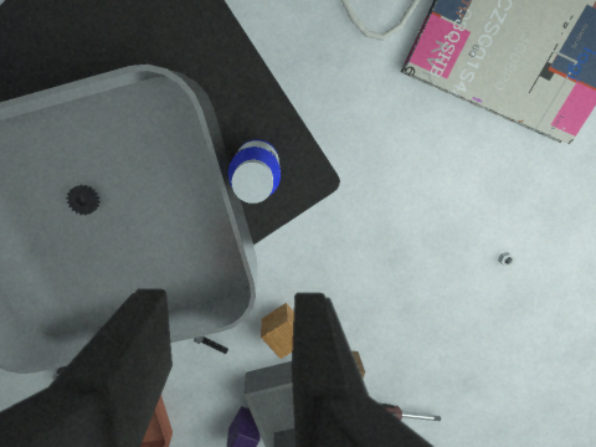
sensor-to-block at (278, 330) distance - 38 cm
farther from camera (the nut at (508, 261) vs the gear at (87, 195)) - the nut
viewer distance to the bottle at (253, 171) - 25 cm
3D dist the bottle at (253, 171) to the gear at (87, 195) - 20 cm
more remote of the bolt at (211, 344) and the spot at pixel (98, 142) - the bolt at (211, 344)
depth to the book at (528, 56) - 33 cm
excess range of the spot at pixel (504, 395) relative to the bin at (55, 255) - 11 cm
